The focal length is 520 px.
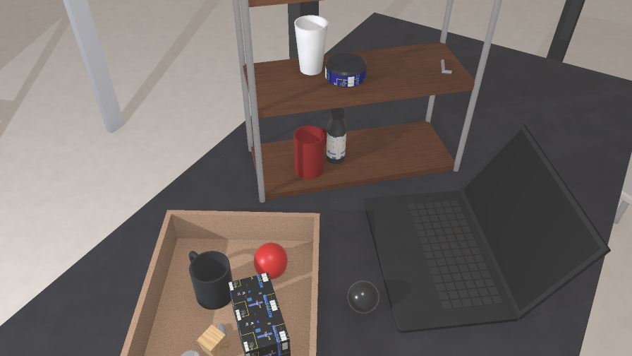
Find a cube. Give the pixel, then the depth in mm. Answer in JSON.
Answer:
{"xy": [214, 342], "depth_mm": 849}

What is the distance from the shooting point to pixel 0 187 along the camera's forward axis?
2363 millimetres

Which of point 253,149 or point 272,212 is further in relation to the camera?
point 253,149

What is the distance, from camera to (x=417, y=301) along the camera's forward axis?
0.946m

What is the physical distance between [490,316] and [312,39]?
61.5 centimetres

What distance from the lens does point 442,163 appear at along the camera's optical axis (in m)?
1.222

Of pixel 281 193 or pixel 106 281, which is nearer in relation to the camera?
pixel 106 281

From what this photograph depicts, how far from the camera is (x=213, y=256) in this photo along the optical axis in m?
0.946

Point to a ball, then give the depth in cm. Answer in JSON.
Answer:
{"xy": [363, 297], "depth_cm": 90.7}

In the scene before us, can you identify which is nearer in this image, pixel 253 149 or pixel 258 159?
pixel 258 159

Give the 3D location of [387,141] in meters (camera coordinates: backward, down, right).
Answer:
(-1.280, -0.089, 0.176)

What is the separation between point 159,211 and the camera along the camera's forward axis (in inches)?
44.27

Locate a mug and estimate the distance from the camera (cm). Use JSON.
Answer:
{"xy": [309, 153], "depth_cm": 112.8}

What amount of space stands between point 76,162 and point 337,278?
192.8 centimetres

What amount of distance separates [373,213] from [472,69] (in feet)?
2.285

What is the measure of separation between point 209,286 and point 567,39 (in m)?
1.895

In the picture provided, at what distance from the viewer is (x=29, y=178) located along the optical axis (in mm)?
2408

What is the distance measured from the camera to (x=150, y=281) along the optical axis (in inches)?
35.49

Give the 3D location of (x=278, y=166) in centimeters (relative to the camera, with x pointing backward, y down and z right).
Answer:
(-121.1, -2.7, -8.8)

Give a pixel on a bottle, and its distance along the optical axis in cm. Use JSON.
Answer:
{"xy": [336, 137], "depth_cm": 116.4}

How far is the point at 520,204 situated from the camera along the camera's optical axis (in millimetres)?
994
